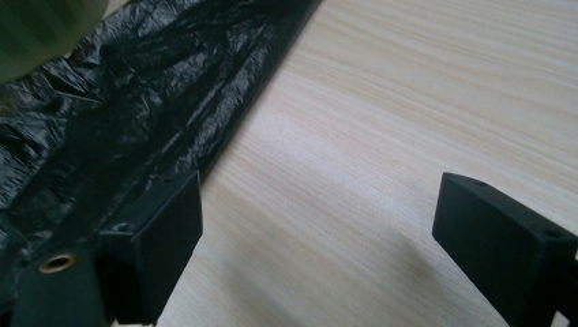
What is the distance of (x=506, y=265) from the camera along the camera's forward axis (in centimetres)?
6.6

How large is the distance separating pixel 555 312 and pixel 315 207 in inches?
3.10

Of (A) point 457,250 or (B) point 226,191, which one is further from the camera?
(B) point 226,191

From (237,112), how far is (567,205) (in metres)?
0.142

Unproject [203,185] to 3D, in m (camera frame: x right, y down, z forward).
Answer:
(-0.039, 0.010, 0.136)

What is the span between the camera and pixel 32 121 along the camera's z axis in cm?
14.5

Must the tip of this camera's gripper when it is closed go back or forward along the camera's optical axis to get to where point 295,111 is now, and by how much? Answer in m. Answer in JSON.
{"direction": "forward", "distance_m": 0.038}

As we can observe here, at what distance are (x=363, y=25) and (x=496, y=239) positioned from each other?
14.9cm

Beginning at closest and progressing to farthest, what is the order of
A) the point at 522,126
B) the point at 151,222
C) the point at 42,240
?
the point at 151,222 → the point at 42,240 → the point at 522,126

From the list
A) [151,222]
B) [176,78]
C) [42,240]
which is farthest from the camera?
[176,78]

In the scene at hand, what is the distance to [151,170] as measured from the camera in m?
0.128

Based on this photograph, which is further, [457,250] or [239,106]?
[239,106]

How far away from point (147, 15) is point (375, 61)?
0.146 m

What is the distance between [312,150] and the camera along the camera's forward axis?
138 millimetres

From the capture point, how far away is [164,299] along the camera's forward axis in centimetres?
6.9

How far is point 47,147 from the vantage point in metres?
0.139

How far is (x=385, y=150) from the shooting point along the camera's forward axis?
0.135m

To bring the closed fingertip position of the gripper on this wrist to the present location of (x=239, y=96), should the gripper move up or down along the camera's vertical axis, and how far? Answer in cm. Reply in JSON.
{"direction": "up", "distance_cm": 3.9}

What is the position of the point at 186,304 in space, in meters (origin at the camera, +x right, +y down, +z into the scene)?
(-0.039, 0.054, 0.112)

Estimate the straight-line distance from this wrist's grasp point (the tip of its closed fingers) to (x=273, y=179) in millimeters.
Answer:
26

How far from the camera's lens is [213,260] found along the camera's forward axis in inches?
4.69

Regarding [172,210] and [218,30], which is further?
[218,30]

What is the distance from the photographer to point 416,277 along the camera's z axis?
0.110 m

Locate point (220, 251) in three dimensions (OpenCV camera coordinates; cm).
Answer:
(-2.8, 3.6, 12.1)

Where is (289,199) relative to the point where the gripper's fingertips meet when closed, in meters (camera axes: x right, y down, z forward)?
(-0.008, 0.009, 0.016)

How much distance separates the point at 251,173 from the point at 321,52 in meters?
0.084
